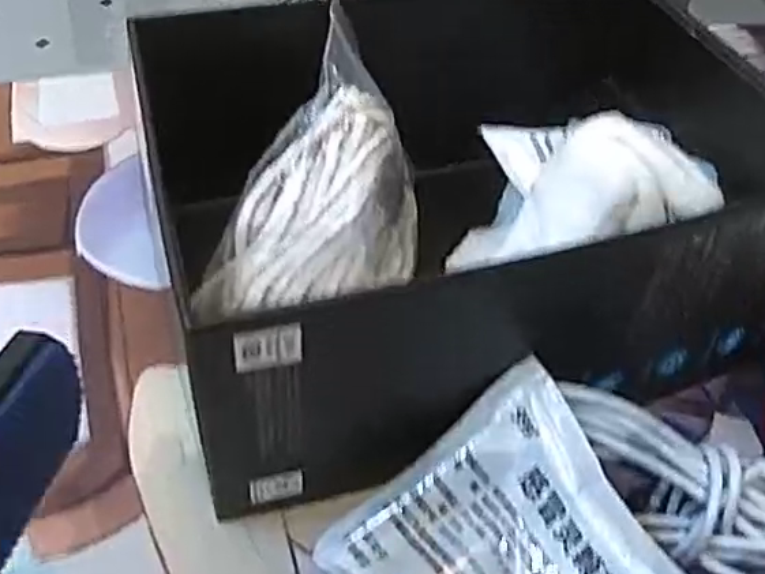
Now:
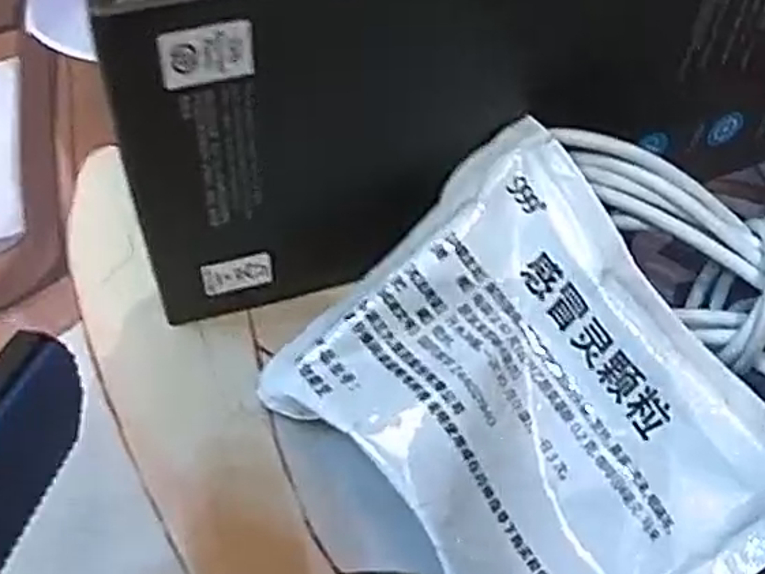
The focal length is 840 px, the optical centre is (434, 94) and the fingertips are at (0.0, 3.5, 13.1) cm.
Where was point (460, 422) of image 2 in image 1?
out of view
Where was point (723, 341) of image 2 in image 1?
[673, 540]
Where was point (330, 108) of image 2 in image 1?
[359, 372]
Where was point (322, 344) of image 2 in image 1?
[364, 527]
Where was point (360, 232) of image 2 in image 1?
[381, 452]
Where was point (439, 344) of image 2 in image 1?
[453, 531]
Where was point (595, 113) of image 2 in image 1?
[565, 361]
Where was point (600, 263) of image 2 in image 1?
[578, 478]
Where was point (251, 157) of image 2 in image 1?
[296, 411]
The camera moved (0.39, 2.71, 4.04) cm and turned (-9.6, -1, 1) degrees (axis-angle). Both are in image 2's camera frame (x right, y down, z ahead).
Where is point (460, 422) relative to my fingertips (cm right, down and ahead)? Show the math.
In image 1: out of view, so can't triangulate
Depth by eye ≈ 11.7 cm
Right of the camera ≈ 0.4 cm
Down from the camera ≈ 4.8 cm
Offset = (right, down, depth) - fingertips = (0.4, 4.8, 11.7) - (0.0, 3.5, 13.1) = (0.4, 1.3, -1.4) cm
Between the fingers? yes
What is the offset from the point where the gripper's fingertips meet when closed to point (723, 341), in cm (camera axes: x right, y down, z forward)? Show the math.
In image 1: (673, 540)
Lens distortion: too large to triangulate
Depth by eye ≈ 13.7 cm
Right of the camera ≈ 5.1 cm
Down from the camera ≈ 4.4 cm
Offset = (right, down, depth) - fingertips = (5.1, 4.4, 13.7) - (0.0, 3.5, 13.1) = (5.1, 0.9, 0.6) cm
Between the fingers? no
